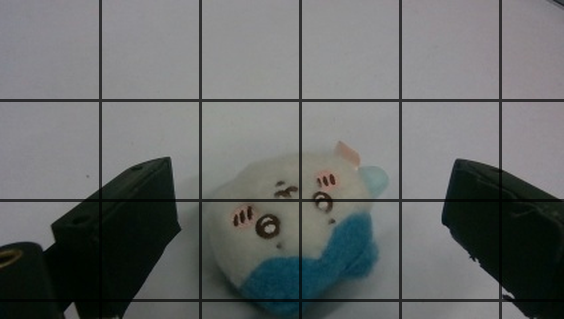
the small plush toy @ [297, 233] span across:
5.0cm.
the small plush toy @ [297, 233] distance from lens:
9.7cm.
